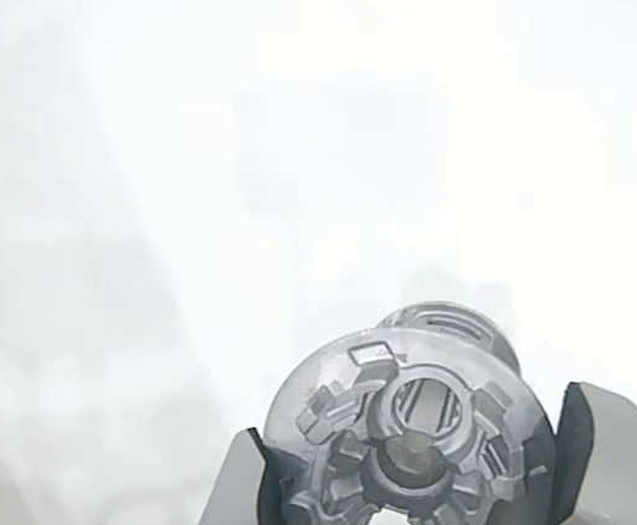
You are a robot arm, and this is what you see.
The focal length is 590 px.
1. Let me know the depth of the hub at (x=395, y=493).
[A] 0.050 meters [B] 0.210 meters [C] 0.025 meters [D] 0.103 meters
D
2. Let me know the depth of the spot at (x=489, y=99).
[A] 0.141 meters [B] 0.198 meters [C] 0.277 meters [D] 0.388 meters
B
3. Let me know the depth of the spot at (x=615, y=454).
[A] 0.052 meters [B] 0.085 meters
B
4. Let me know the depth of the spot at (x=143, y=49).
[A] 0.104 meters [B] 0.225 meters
B
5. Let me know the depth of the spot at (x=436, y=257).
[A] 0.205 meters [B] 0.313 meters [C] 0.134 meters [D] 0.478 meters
A
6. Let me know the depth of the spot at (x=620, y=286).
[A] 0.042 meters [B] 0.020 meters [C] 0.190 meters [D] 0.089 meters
C
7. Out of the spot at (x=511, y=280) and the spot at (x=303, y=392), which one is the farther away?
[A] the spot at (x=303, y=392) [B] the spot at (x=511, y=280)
B
